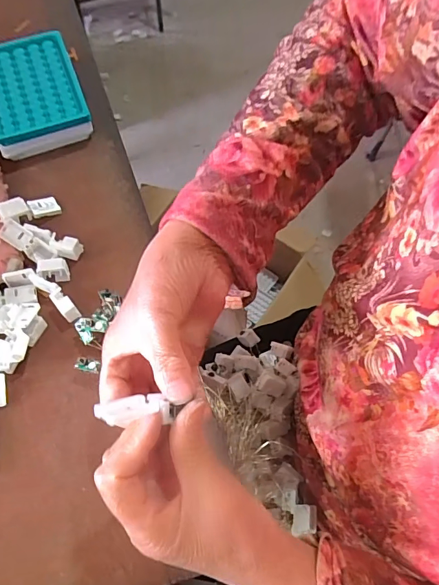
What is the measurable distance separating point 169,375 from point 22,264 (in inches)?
9.32

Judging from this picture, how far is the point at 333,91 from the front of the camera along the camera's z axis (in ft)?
1.054

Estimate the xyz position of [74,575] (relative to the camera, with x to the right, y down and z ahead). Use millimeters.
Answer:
(-106, 204, 240)

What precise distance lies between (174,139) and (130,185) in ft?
3.961

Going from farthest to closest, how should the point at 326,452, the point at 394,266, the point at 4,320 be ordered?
the point at 4,320 > the point at 326,452 > the point at 394,266

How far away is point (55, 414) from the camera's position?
1.005 ft

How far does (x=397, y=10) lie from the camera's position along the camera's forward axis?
294 millimetres

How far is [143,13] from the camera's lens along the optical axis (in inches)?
73.76

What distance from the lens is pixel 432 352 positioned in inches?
8.50

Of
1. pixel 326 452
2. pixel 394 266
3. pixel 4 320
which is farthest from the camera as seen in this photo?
pixel 4 320

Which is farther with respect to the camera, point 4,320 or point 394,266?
point 4,320

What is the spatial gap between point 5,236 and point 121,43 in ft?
5.329

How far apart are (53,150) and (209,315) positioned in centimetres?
29.7

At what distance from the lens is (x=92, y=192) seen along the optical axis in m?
0.434

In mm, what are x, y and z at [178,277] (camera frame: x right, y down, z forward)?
(-25, -2, 239)

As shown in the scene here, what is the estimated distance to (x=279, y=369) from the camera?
418mm

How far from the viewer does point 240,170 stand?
284 millimetres

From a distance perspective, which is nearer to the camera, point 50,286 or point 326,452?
point 326,452

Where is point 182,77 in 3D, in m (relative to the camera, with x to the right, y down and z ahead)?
(-0.155, -0.701, 1.762)

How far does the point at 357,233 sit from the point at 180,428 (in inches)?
8.41

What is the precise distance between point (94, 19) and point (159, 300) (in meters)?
1.911

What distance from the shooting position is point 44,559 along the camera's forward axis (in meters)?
0.246
